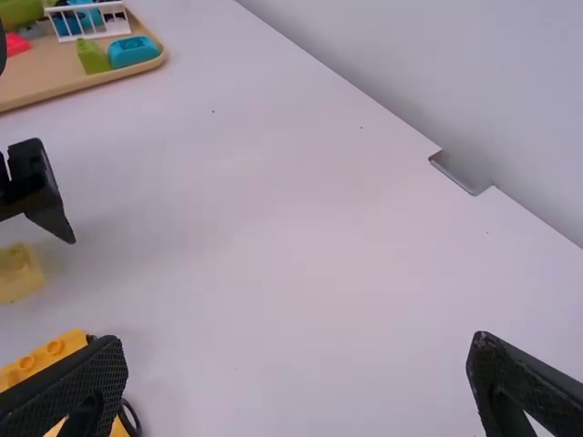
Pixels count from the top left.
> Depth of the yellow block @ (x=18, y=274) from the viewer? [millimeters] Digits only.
261
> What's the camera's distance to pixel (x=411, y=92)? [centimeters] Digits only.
43.1
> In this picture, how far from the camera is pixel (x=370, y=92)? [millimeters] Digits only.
484
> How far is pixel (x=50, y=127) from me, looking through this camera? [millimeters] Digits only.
393
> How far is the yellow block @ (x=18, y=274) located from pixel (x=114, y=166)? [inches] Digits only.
5.5
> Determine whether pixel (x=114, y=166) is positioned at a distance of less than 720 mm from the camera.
yes
